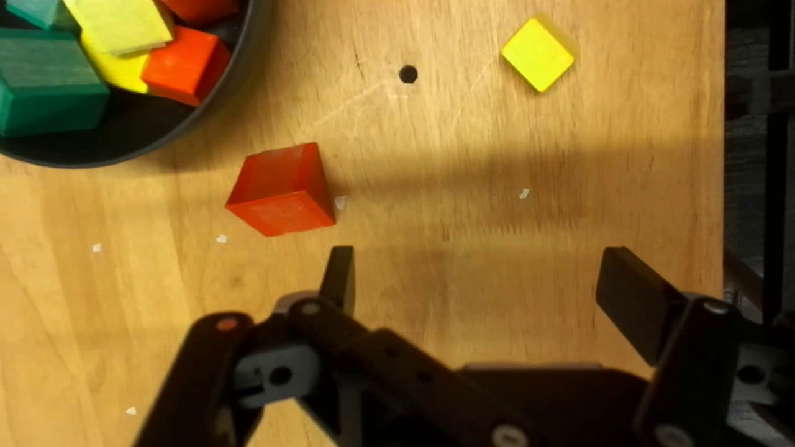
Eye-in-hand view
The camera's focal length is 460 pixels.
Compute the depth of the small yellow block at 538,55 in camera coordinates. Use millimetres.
That's 207 millimetres.
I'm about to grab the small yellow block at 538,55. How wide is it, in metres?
It measures about 0.029 metres.
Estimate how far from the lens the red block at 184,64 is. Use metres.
Somewhere near 0.217 metres.
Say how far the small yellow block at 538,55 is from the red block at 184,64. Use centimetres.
Close to 16.5 centimetres.
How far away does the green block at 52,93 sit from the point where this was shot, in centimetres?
About 19.5 centimetres.
